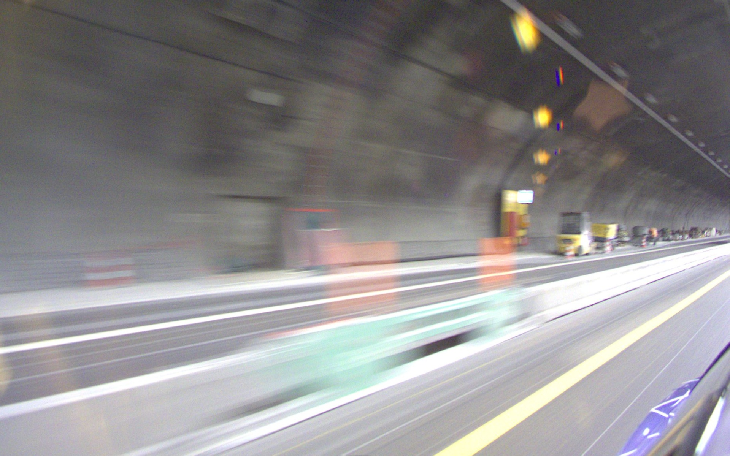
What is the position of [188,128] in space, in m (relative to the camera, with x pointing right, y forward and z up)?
(-4.11, 9.03, 2.19)

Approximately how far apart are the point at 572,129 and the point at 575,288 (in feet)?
50.2

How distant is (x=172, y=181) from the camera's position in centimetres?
914

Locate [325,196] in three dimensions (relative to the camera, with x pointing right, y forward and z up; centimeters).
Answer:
(-111, 1207, 83)

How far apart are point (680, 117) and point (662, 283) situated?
692 inches

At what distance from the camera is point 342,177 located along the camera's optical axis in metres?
12.4

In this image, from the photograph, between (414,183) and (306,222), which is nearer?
(306,222)

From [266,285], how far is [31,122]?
5.53 m

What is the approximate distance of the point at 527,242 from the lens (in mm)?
19337

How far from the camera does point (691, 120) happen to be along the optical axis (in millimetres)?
23127

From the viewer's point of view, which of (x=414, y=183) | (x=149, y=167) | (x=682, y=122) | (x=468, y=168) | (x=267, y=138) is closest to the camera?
(x=149, y=167)

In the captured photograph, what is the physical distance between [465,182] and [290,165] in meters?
8.84

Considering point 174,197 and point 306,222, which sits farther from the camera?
point 306,222

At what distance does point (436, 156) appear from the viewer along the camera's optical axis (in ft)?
48.7

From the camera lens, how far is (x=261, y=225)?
36.5 feet

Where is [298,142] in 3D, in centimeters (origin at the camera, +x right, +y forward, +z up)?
(-180, 1093, 226)

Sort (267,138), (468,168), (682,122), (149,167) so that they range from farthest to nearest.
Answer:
(682,122)
(468,168)
(267,138)
(149,167)

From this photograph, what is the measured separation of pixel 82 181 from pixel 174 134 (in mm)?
2111

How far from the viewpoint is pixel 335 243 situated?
12.2 m

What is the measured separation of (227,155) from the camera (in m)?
9.82

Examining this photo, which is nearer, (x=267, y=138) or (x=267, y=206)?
(x=267, y=138)

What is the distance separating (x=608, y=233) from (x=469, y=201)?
39.3 feet

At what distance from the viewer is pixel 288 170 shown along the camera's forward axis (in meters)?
11.1
